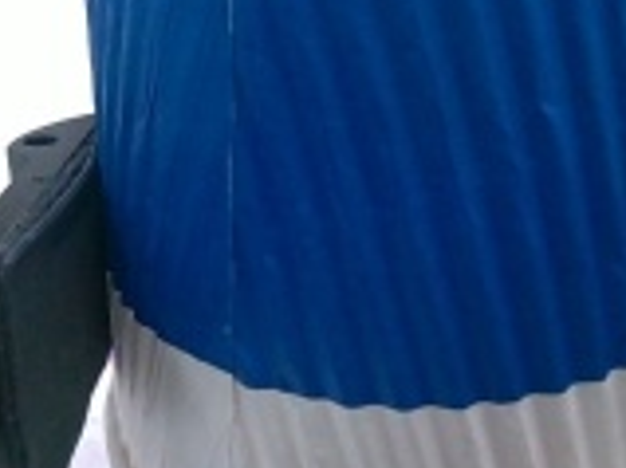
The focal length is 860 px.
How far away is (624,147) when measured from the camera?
0.069 meters

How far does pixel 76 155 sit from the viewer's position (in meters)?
0.090

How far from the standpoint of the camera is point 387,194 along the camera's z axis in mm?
67

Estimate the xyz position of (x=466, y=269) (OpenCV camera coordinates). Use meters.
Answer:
(0.012, 0.003, 0.069)

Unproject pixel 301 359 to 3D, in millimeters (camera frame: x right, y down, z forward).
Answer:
(-1, 10, 73)

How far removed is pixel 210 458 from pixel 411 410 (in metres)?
0.019

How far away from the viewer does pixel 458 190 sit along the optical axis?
2.63 inches

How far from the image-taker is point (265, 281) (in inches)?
2.78

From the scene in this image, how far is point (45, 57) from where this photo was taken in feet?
1.166

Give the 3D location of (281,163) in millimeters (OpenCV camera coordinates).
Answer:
(-2, -6, 67)

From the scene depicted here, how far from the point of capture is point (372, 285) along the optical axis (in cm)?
7.0

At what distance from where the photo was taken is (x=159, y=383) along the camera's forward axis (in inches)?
3.23

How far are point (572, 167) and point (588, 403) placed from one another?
0.023m

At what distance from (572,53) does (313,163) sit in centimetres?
2.2

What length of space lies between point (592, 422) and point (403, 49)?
3.9 centimetres

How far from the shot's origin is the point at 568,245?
0.232ft

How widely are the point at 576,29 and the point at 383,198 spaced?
0.019 metres

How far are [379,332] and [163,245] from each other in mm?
21
